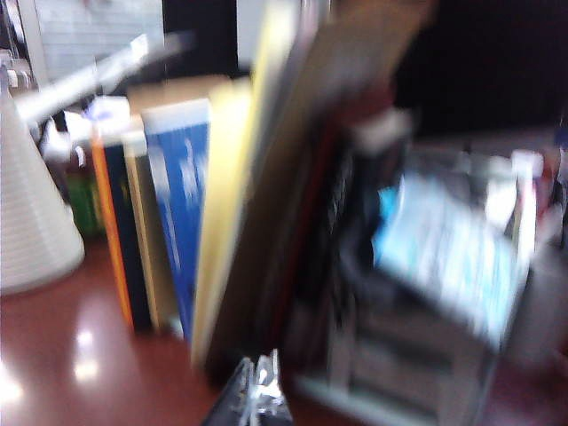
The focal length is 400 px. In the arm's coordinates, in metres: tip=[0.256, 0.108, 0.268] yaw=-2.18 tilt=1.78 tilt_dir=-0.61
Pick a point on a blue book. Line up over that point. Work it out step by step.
Blue book: at (176, 128)
Spot straight below the gripper: below the image
Gap right in the image: about -0.096 m
Gap up in the image: about 0.283 m
Image right, in the arm's axes = (cos(yaw), sin(yaw)) = (cos(-2.18), sin(-2.18)) = (-0.572, -0.820)
Image up, in the arm's axes = (-sin(yaw), cos(yaw)) = (0.820, -0.572)
Move = gap right * image right + gap up * image up = -0.096 * (-0.572, -0.820) + 0.283 * (0.820, -0.572) = (0.287, -0.083) m
New position = tip + move = (0.256, 0.108) + (0.287, -0.083) = (0.543, 0.025) m
Distance to move = sqrt(0.287^2 + (-0.083)^2) = 0.299 m
Lined up already (within 0.02 m)? 0.299 >= 0.02, so no
